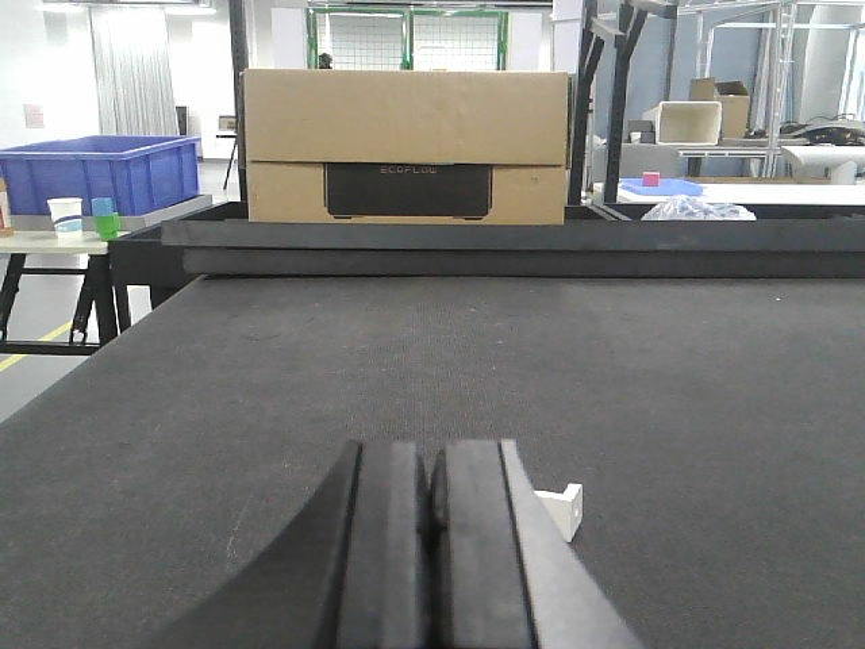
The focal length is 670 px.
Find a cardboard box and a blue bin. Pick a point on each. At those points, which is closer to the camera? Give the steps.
Cardboard box: pixel (442, 148), depth ≈ 93.4 cm
Blue bin: pixel (149, 172), depth ≈ 155.2 cm
Compare the depths: 93.4 < 155.2
Closer to the camera: cardboard box
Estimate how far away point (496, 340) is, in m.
0.704
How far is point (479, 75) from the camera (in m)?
0.937
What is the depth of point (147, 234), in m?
1.387
